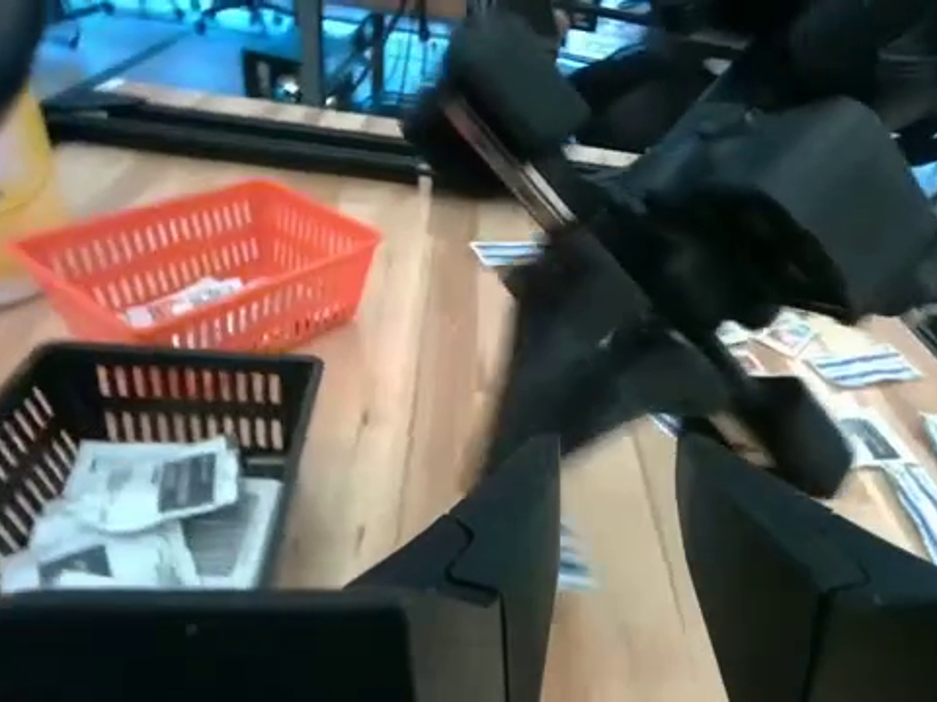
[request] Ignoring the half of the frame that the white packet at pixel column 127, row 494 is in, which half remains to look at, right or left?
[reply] Right.
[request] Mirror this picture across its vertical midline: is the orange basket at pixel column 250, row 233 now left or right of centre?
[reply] Right.
